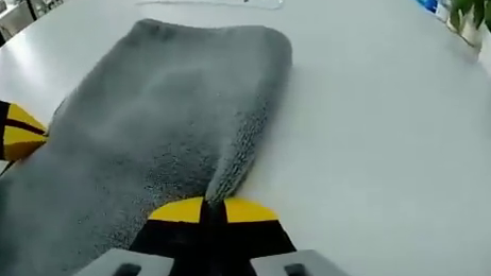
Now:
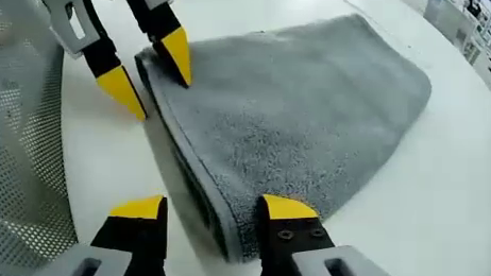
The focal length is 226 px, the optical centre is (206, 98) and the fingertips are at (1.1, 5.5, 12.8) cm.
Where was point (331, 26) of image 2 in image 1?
[106, 61]
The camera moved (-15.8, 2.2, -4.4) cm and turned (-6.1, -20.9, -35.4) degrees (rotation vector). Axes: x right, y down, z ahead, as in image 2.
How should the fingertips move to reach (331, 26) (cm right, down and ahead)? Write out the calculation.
Same point in image 1: (106, 61)
Lens distortion: too large to triangulate
Estimated depth ≈ 26.5 cm
Right of the camera ≈ 17.1 cm
Down from the camera ≈ -10.0 cm
From the fingertips = (right, down, depth) − fingertips = (17.1, -10.0, 26.5) − (1.1, 5.5, 12.8) = (16.0, -15.5, 13.7) cm
Between the fingers? no
